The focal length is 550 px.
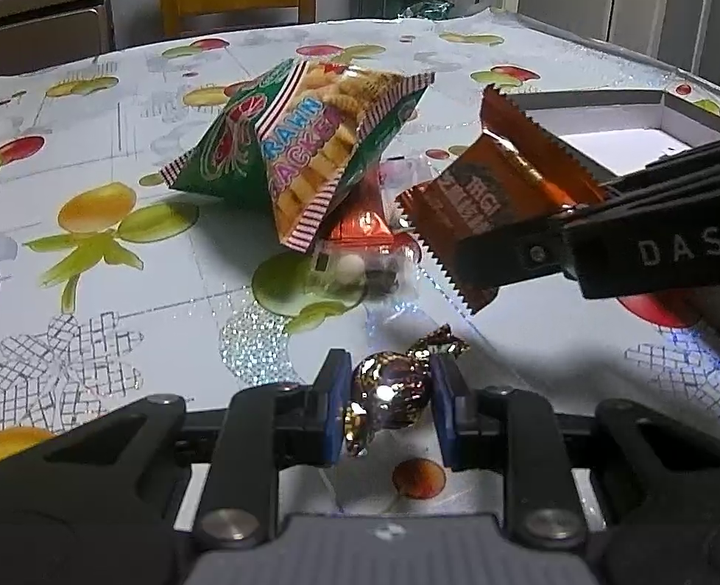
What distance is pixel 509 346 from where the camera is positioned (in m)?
0.22

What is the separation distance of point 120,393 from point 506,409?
0.16 m

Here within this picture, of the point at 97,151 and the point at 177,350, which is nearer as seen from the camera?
the point at 177,350

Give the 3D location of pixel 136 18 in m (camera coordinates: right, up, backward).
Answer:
(-0.635, 0.742, -1.297)

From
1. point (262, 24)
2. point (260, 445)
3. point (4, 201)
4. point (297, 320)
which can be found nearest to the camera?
point (260, 445)

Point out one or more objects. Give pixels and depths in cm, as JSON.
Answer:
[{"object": "foil-wrapped round candy", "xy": [393, 386], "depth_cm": 14.1}]

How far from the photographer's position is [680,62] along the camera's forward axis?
2.21 metres

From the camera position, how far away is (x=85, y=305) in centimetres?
24.0

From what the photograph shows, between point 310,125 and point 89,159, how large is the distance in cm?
21.8

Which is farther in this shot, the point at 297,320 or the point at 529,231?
the point at 297,320

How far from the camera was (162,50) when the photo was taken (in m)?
0.62

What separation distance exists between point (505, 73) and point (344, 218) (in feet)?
1.19

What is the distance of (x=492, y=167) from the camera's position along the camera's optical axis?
0.18 meters

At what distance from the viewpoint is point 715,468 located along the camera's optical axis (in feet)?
0.21

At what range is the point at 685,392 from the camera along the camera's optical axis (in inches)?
7.75

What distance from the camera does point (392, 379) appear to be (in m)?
0.14

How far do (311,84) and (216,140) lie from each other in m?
0.06

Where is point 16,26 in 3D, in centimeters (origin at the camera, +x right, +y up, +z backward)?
(-73.8, 53.3, -88.9)
